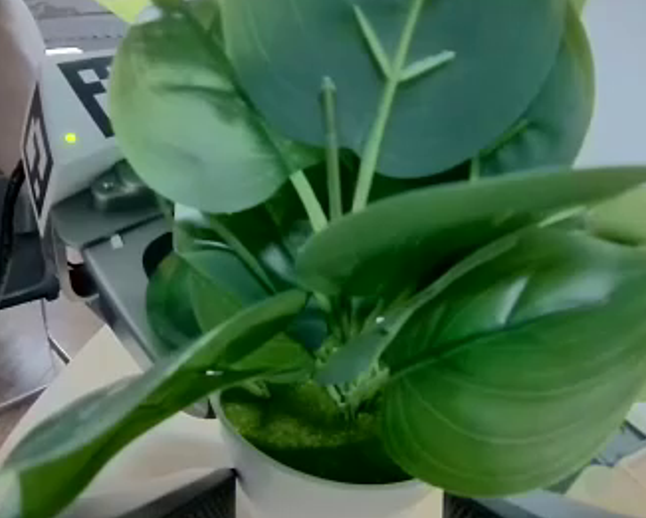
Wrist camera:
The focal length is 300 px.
depth at point (167,433) = 7.6 in
depth at point (207,449) = 7.4 in
depth at point (191,455) = 7.1 in
depth at point (167,451) = 7.0 in
est. distance point (191,455) to point (207,449) = 0.5 in
dist point (167,451) to point (167,433) = 0.7 in
